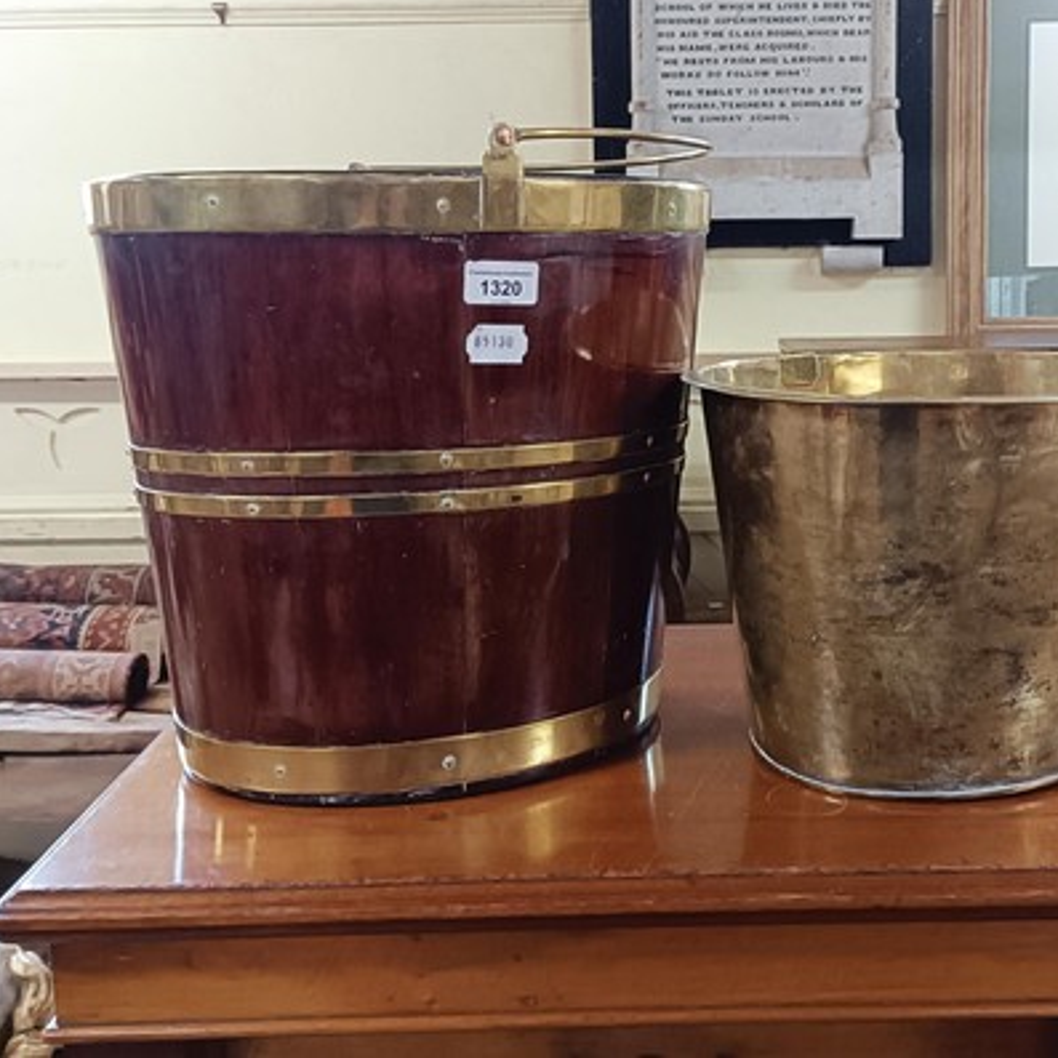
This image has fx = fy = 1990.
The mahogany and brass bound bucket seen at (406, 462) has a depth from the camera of 105.5 centimetres.
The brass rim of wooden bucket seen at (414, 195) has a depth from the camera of 103.4 centimetres.
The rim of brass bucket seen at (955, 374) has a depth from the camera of 128.4 centimetres.
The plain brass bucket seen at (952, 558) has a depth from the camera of 104.6 centimetres.
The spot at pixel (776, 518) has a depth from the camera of 108.5 centimetres.
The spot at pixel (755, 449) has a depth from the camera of 108.6 centimetres.
